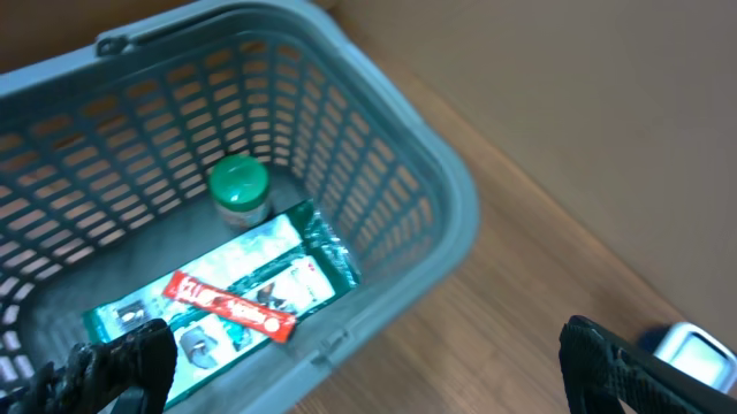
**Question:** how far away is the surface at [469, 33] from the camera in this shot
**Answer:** The depth of the surface at [469, 33] is 22.9 inches.

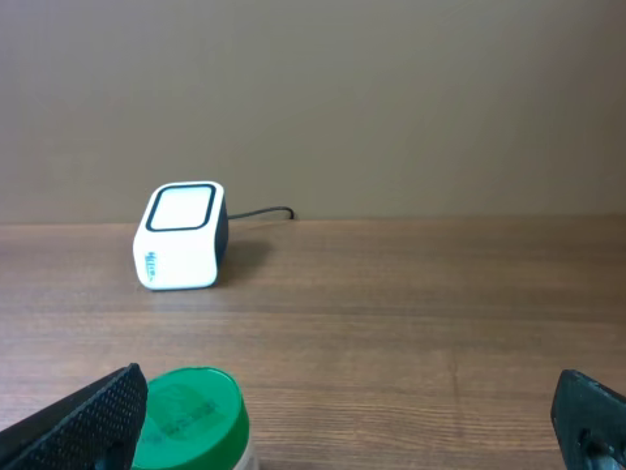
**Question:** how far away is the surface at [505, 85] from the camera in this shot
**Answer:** The depth of the surface at [505, 85] is 20.5 inches.

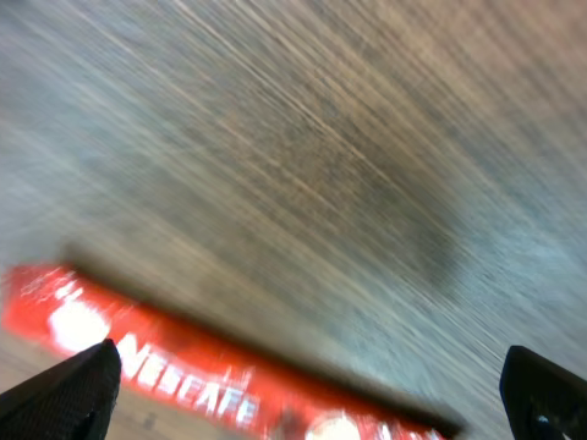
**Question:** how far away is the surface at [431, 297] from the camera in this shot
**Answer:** The depth of the surface at [431, 297] is 4.6 inches.

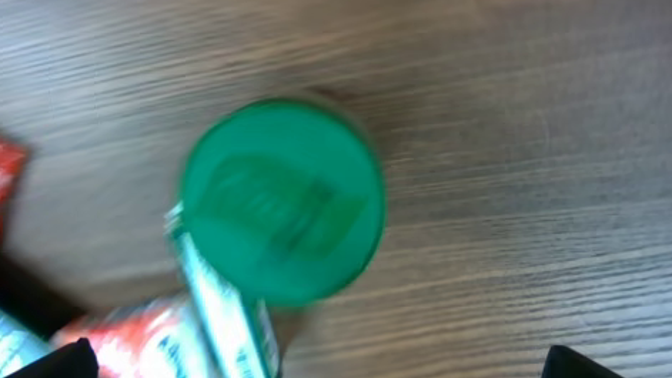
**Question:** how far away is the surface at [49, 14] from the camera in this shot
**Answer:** The depth of the surface at [49, 14] is 8.4 inches.

